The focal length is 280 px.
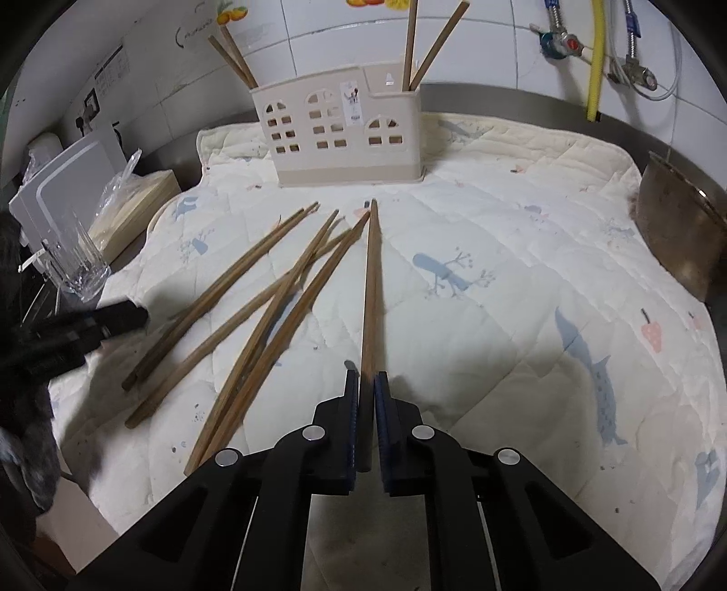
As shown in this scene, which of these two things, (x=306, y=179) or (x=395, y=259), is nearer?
(x=395, y=259)

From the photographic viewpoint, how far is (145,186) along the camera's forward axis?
1.293 feet

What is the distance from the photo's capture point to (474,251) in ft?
0.655

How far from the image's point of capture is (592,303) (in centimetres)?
14.9

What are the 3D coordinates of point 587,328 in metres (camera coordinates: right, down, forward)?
(0.145, 0.012, 0.137)

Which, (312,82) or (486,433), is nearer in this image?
(486,433)

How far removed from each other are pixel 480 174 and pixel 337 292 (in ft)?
0.811

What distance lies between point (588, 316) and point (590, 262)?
2.64 inches

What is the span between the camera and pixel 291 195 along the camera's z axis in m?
0.316

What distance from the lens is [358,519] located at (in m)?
0.095

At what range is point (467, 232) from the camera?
0.217m

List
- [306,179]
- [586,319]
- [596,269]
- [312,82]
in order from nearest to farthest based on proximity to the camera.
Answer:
[586,319] < [596,269] < [312,82] < [306,179]

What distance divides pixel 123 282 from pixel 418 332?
35.2cm

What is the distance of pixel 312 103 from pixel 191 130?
0.375 meters

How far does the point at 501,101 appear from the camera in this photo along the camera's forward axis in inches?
10.57

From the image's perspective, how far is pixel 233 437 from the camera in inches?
5.03

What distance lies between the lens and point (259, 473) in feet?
0.211

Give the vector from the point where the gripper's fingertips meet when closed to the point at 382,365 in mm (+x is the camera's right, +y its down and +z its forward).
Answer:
(10, -6, 19)

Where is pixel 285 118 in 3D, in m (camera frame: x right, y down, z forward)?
(-0.090, -0.221, 0.261)

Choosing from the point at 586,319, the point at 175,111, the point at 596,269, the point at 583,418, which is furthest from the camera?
the point at 175,111

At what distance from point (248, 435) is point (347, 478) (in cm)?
9.0

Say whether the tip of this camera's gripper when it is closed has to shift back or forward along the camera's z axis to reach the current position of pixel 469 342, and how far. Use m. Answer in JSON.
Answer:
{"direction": "forward", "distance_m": 0.020}

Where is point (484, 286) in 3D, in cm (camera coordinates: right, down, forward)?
(8.1, -1.5, 17.4)

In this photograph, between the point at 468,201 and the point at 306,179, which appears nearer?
the point at 468,201

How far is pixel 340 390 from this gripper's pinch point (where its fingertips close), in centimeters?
1.8

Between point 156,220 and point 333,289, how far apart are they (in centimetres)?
35.5

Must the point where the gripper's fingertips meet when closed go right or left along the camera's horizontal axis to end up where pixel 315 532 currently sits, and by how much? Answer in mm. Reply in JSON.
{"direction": "left", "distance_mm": 22}
